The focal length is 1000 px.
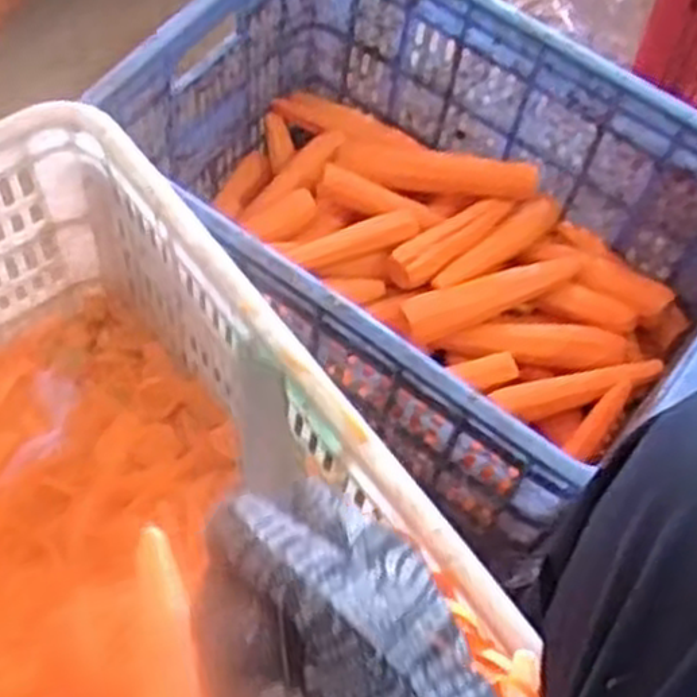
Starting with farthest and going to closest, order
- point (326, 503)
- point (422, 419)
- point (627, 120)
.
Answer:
point (627, 120), point (422, 419), point (326, 503)

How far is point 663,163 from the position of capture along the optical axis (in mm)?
932

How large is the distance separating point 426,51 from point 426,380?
1.366 ft

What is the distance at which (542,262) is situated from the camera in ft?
3.248

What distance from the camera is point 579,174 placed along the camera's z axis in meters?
1.004

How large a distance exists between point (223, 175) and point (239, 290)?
0.434 meters

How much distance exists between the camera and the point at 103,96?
860 mm

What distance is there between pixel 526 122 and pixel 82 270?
0.447m

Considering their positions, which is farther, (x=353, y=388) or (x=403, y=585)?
(x=353, y=388)

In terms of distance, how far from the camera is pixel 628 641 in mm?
458

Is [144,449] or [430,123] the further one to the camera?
[430,123]

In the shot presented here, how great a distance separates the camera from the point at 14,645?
756 mm

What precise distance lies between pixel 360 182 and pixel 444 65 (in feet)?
0.458

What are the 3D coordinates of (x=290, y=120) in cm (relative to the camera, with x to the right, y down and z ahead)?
(-6.3, -24.4, 110.1)

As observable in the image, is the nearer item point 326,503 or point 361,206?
point 326,503

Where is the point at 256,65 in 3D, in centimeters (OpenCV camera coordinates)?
(-9.4, -28.6, 104.3)

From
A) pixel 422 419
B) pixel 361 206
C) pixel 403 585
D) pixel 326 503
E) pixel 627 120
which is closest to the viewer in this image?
pixel 403 585

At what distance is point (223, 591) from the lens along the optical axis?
32.9 centimetres

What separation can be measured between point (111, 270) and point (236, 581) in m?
0.646

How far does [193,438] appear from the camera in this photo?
838 mm

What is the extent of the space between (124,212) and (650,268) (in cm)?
52.5

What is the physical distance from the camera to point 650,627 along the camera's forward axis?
455 millimetres

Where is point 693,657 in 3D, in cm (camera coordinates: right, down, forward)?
(15.3, 13.7, 44.7)
